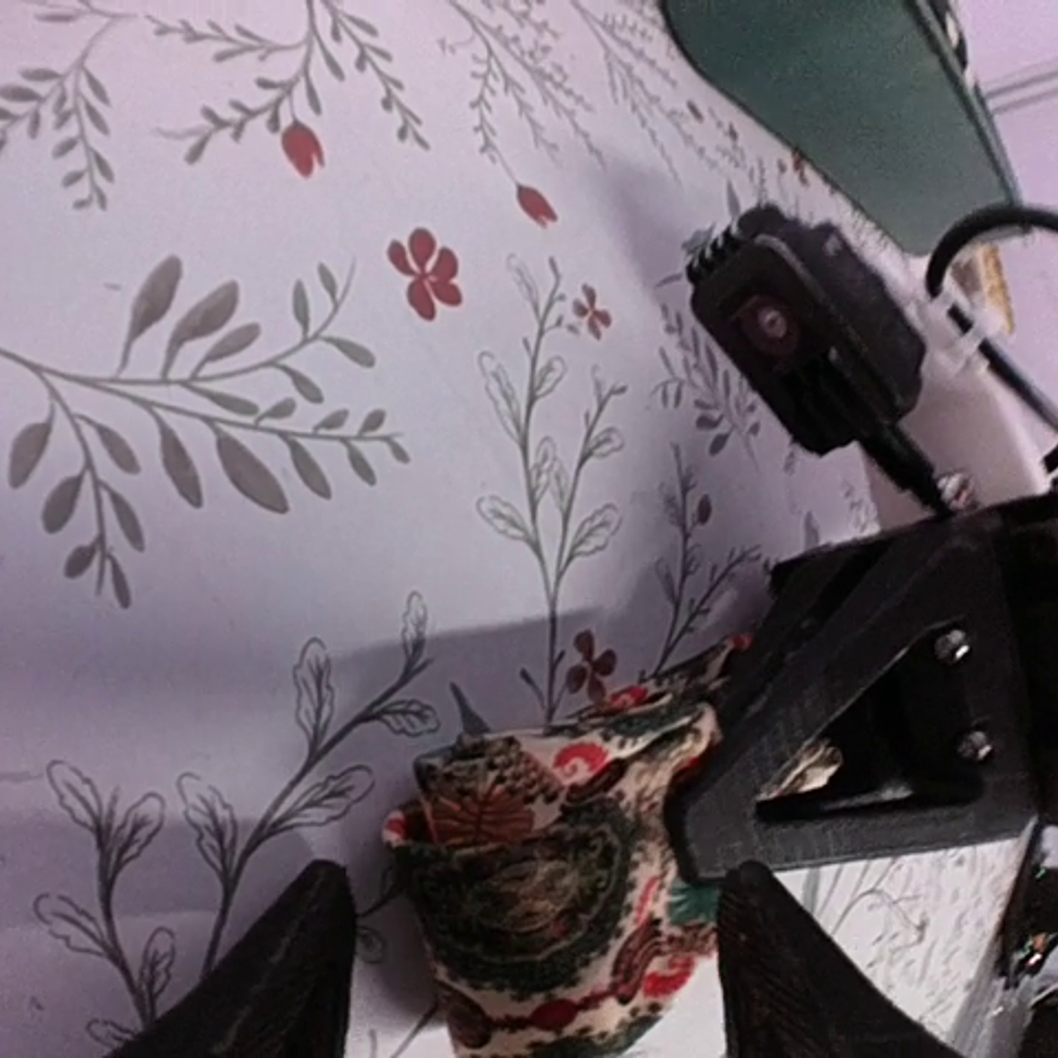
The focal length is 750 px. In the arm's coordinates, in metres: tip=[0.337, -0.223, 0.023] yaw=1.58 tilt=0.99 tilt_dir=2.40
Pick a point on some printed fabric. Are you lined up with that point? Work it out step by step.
Printed fabric: pixel (567, 935)
Spot straight below the gripper: (536, 898)
Offset right in the picture ≈ 0.001 m
Offset up in the picture ≈ -0.005 m
Picture right, in the arm's axes = (cos(yaw), sin(yaw)) = (cos(1.58), sin(1.58)) = (-0.009, 1.000)
Picture up, in the arm's axes = (-sin(yaw), cos(yaw)) = (-1.000, -0.009)
Move = offset right × picture right + offset up × picture up = 0.001 × (-0.009, 1.000) + (-0.005) × (-1.000, -0.009) = (0.005, 0.001) m
Target = tip + move = (0.337, -0.223) + (0.005, 0.001) = (0.342, -0.222) m
Length of the move = √(0.005² + 0.001²) = 0.005 m
Lined up (within 0.02 m)? 0.005 < 0.02, so yes
